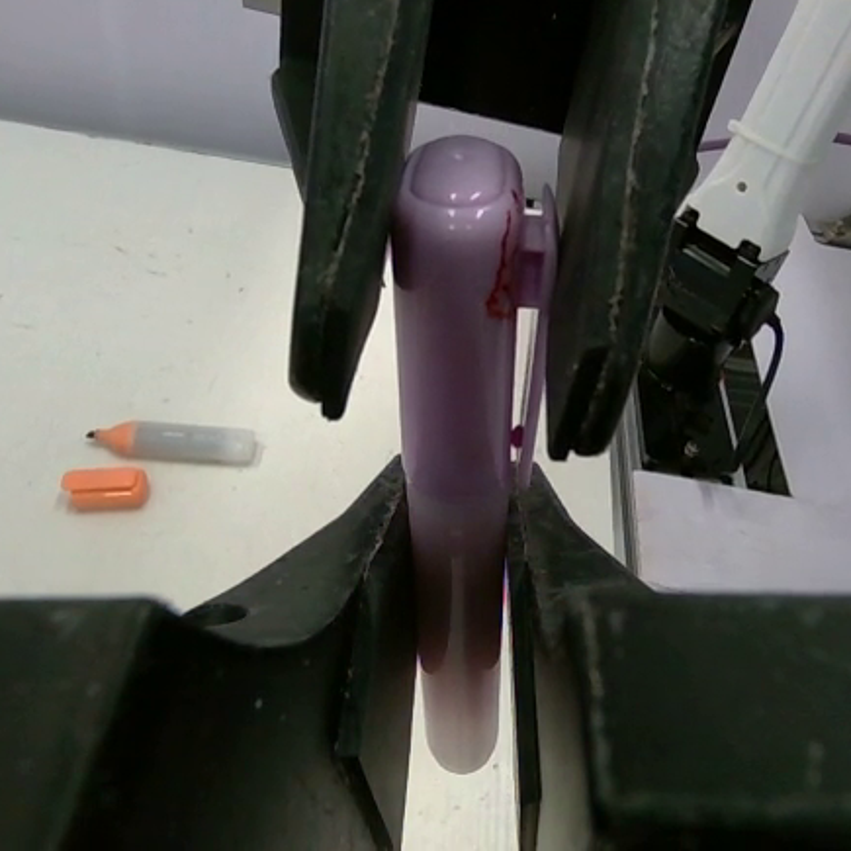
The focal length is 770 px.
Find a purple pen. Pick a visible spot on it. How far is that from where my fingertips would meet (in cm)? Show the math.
Where the fingertips would meet: pixel (468, 475), depth ≈ 14.9 cm
Purple pen: pixel (460, 196), depth ≈ 8.3 cm
Forward = object depth − fingertip depth = 8.3 − 14.9 = -6.6 cm
Right of the fingertips ≈ 0.2 cm
Down from the fingertips ≈ -3.7 cm
Distance = √(forward² + right² + down²) = √((-6.6)² + 0.2² + (-3.7)²) = 7.6 cm
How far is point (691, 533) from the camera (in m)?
0.518
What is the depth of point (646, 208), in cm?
7.5
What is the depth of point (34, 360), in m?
0.531
